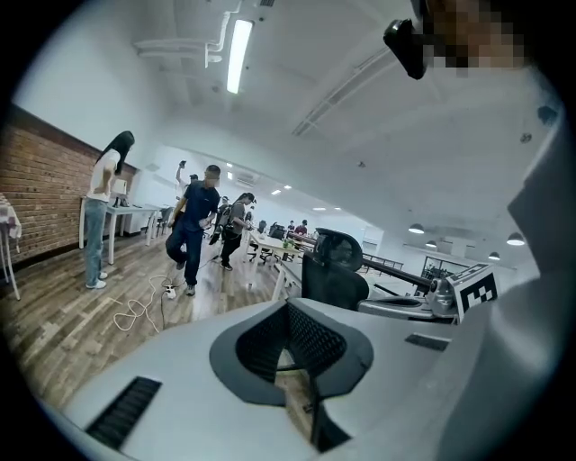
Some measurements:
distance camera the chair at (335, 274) Roughly 0.59 m.
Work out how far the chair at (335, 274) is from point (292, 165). Roughly 2.92 m.
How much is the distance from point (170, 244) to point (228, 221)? Roughly 1.18 m.
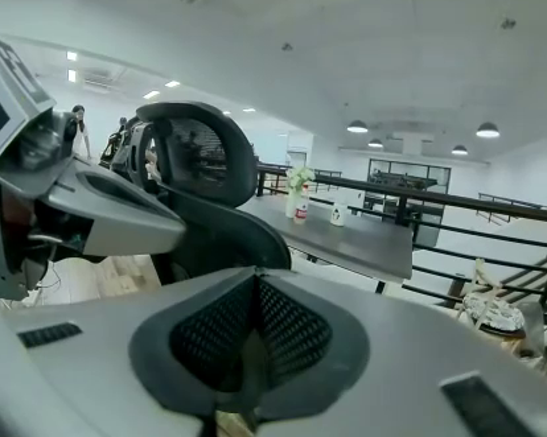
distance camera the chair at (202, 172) Roughly 0.31 m.
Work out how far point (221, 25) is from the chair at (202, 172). Roughly 3.46 m.
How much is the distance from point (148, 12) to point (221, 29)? Roughly 1.19 m.
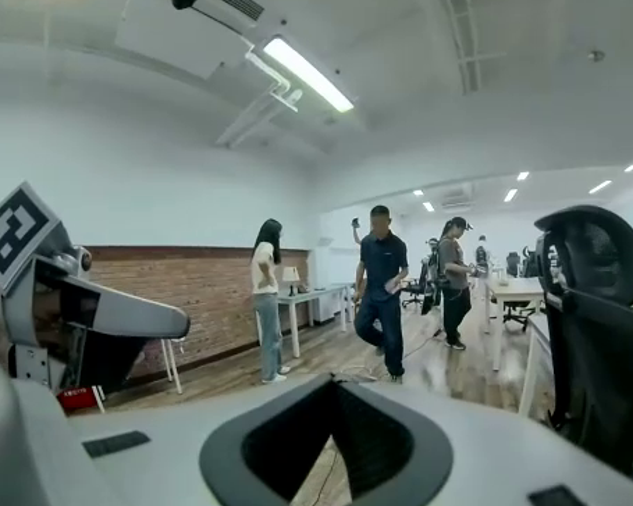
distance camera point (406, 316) Roughly 3.59 m.
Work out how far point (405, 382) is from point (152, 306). Roughly 1.99 m.
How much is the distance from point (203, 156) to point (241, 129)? Roughly 0.56 m.
